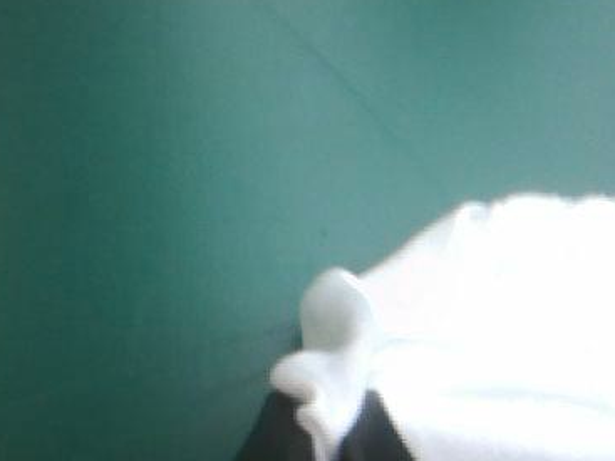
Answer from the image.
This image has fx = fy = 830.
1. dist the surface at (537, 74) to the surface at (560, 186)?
The surface at (537, 74) and the surface at (560, 186) are 36 millimetres apart.
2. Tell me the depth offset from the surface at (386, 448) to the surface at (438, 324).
Along the optical axis, the surface at (438, 324) is offset behind the surface at (386, 448) by 98 millimetres.
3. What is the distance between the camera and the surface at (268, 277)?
From the viewpoint of this photo, the surface at (268, 277) is 210 millimetres away.
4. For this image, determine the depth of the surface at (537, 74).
From the viewpoint of this photo, the surface at (537, 74) is 237 millimetres away.
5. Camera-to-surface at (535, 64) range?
Measured from the camera, the surface at (535, 64) is 239 millimetres away.
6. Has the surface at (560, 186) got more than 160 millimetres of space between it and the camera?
Yes
